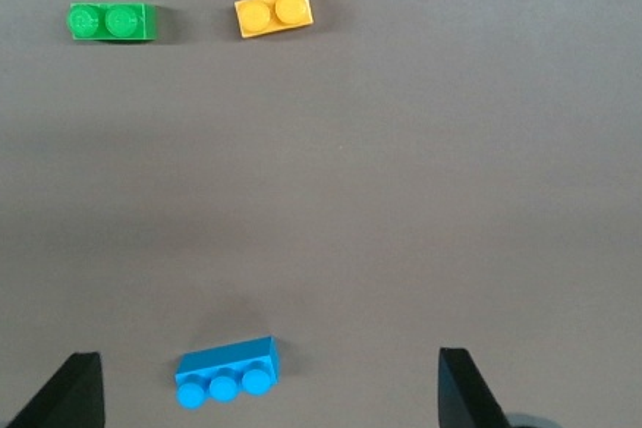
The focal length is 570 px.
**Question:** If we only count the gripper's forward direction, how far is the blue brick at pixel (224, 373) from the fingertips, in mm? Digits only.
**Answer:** 358

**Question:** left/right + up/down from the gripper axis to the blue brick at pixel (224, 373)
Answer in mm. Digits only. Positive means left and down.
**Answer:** [71, 185]

